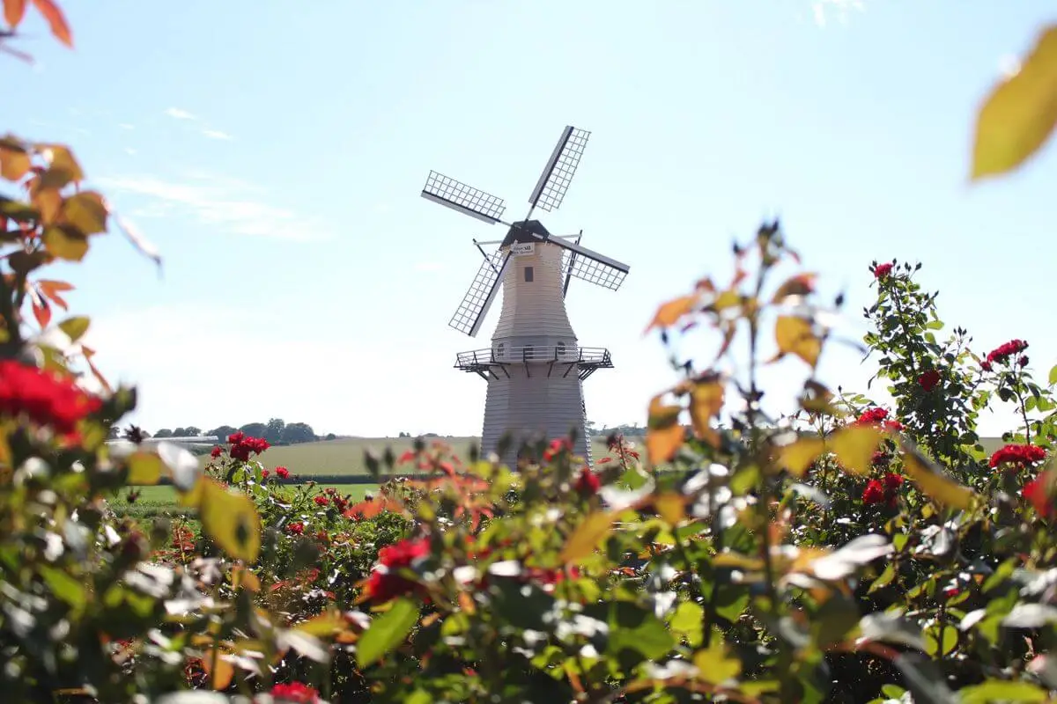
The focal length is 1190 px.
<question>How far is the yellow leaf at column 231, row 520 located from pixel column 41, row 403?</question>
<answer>About 116mm apart.</answer>
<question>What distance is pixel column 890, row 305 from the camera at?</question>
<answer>Roughly 777mm from the viewpoint.</answer>
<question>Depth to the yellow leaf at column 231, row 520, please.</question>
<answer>Its depth is about 626mm.</answer>
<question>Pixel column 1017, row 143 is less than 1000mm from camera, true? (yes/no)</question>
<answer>yes</answer>
